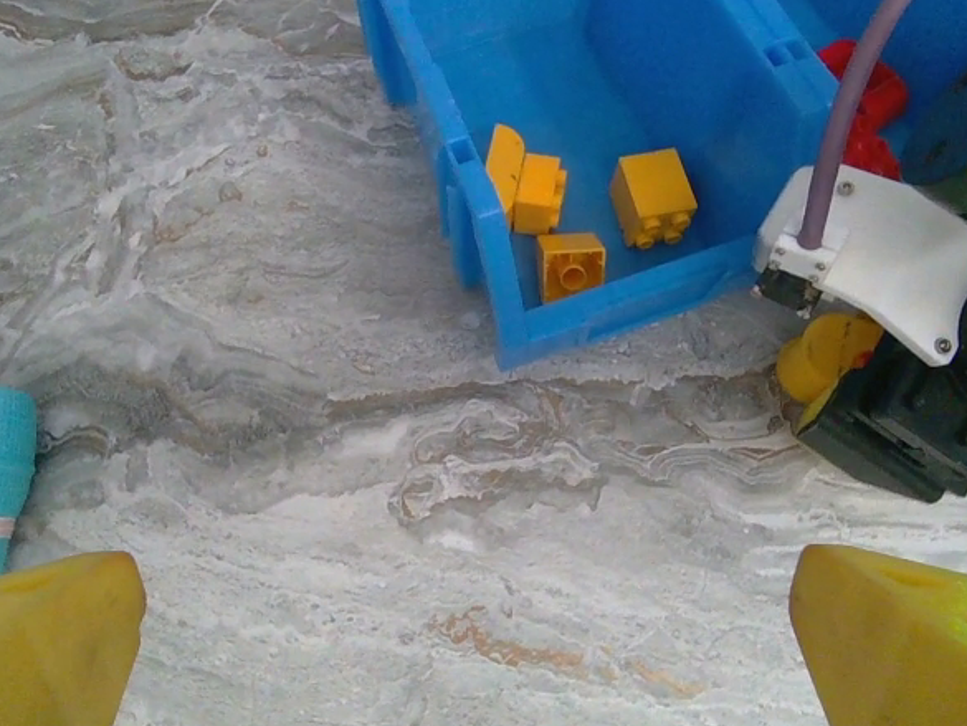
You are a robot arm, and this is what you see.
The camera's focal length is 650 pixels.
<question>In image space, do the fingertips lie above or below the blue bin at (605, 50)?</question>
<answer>below</answer>
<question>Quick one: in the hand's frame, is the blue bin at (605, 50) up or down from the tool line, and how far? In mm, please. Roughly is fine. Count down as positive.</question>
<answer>-62</answer>
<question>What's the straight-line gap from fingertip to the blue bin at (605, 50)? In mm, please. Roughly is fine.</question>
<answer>385</answer>
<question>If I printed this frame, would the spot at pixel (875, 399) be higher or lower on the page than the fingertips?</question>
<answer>higher</answer>
